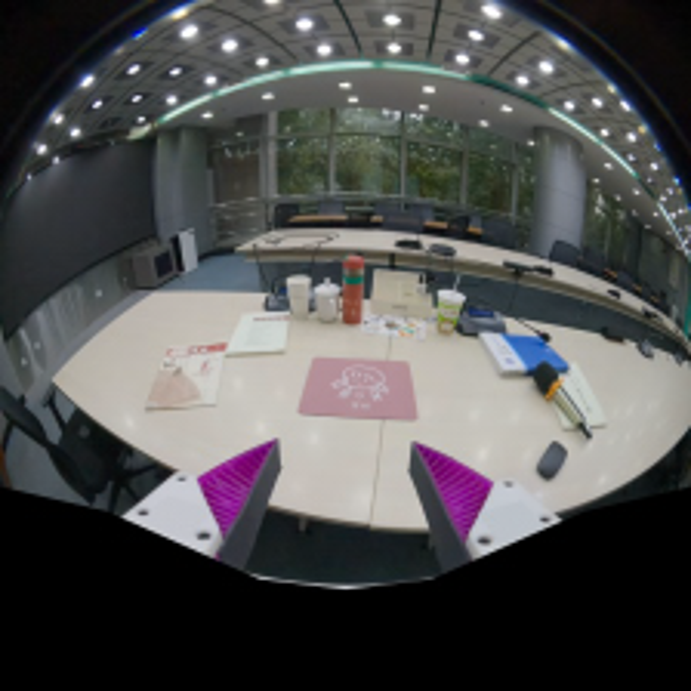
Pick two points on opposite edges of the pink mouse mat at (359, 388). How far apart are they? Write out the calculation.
Actual span ≈ 26.0 cm
Opposite edges: (303, 388), (411, 388)
Span in the image = 411 − 303 = 108 px
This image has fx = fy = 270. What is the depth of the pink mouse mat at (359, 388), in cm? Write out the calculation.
Distance from the camera = focal length × actual span / span in the image = 270 × 26.0 / 108 = 65.0 cm
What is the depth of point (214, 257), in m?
4.672
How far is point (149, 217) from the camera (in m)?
3.176
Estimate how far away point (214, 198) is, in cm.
463.8
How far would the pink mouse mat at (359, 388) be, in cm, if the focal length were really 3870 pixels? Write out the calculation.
Distance from the camera = focal length × actual span / span in the image = 3870 × 26.0 / 108 = 931.7 cm
